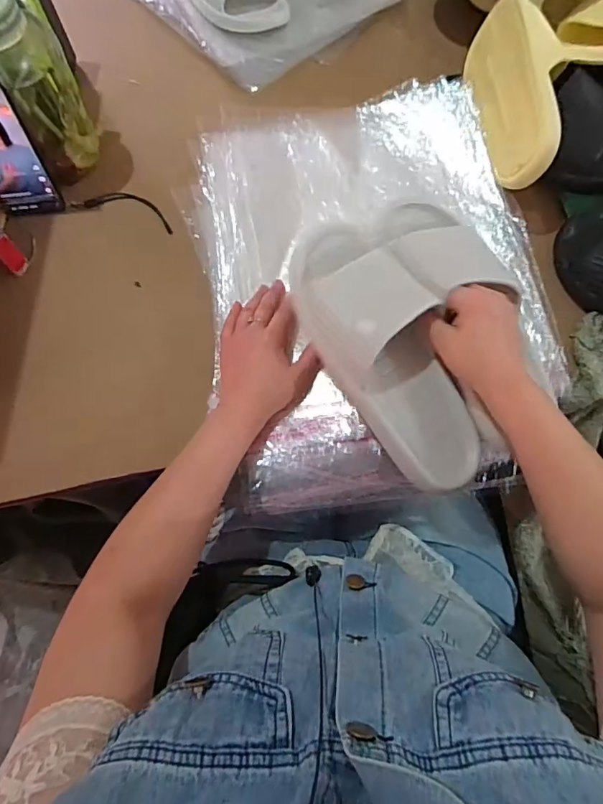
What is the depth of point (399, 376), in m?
0.425
